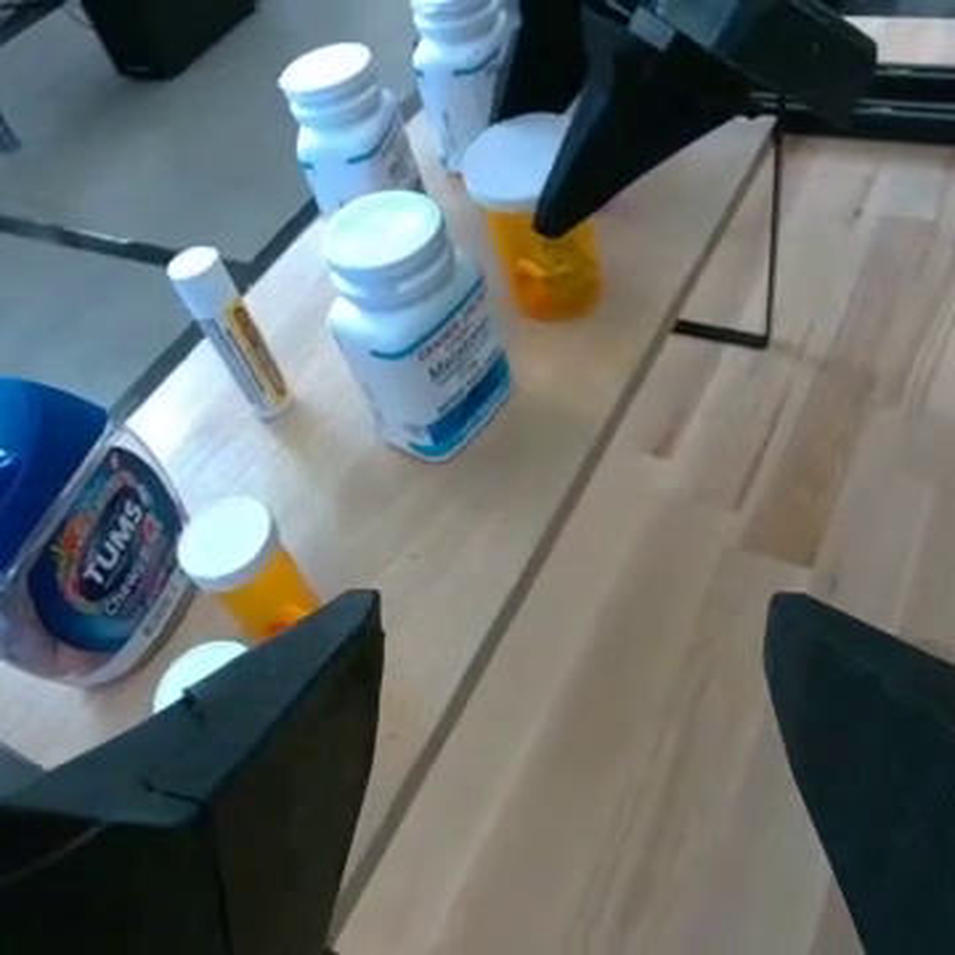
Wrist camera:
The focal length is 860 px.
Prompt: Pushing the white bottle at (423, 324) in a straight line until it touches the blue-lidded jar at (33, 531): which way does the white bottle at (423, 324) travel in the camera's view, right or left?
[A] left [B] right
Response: A

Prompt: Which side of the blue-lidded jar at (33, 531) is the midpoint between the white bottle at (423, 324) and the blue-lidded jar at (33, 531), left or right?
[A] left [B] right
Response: B

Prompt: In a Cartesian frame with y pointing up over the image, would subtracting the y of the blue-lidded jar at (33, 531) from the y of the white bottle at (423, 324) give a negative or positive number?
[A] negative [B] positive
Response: B

